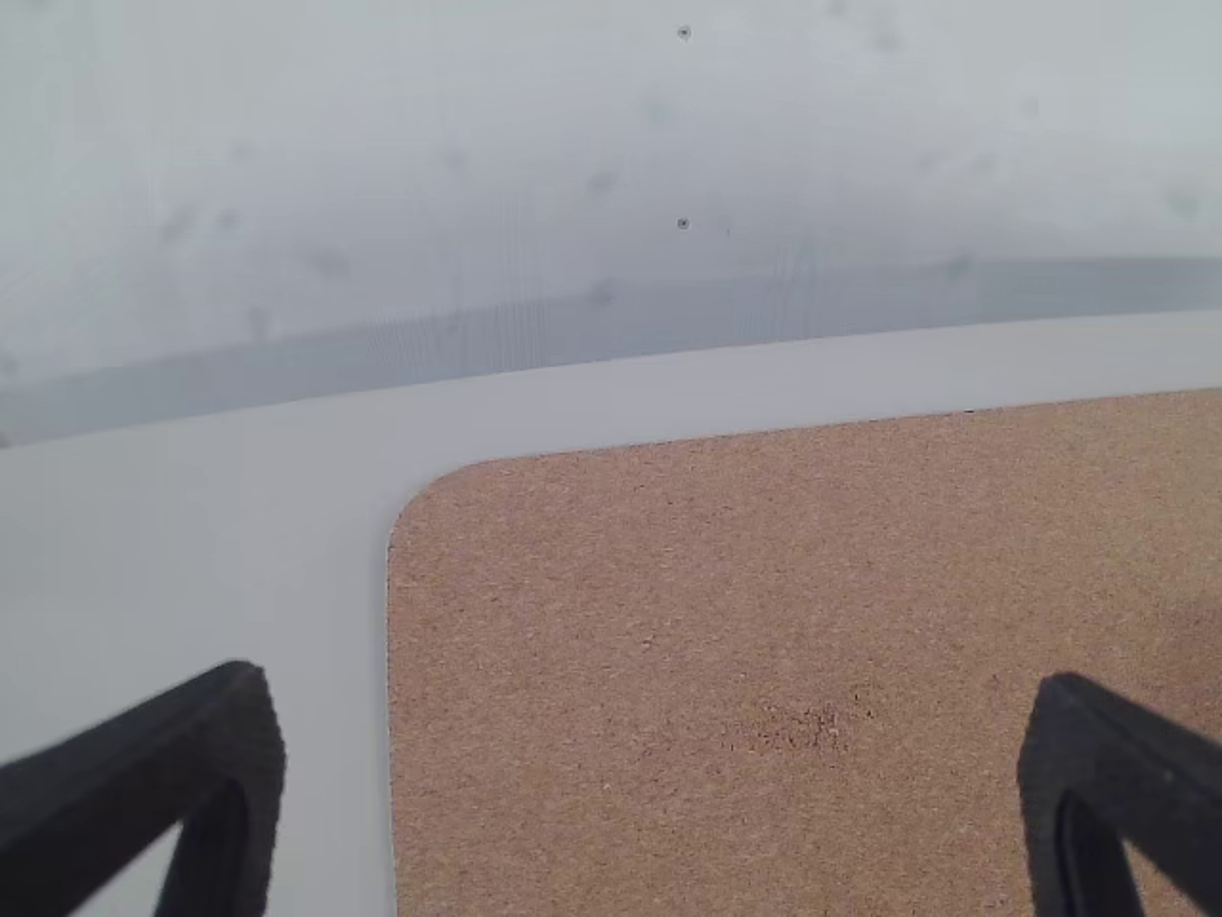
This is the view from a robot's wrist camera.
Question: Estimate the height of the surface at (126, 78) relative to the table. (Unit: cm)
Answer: 4.1 centimetres.

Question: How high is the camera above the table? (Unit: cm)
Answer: 29.1 centimetres.

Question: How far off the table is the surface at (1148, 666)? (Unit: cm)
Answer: 0.0 centimetres.

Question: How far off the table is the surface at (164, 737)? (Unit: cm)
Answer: 22.2 centimetres.

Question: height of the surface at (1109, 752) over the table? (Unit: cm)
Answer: 21.5 centimetres.

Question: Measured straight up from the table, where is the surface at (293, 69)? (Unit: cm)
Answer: 1.8 centimetres.

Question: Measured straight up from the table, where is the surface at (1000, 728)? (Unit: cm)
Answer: 0.0 centimetres.

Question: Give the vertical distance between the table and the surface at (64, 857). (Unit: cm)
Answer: 23.1 centimetres.

